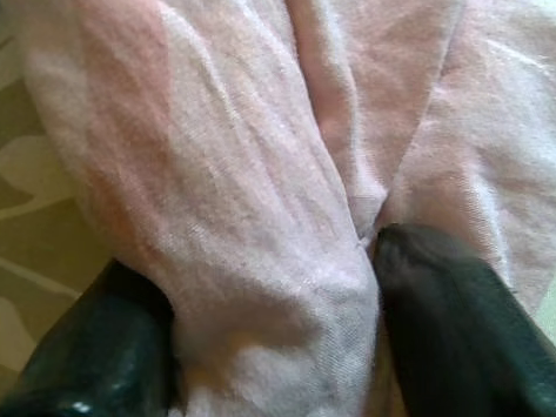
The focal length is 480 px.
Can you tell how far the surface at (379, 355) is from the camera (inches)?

3.3in

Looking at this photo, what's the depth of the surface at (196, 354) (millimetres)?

69mm

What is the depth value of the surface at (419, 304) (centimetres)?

7.7cm

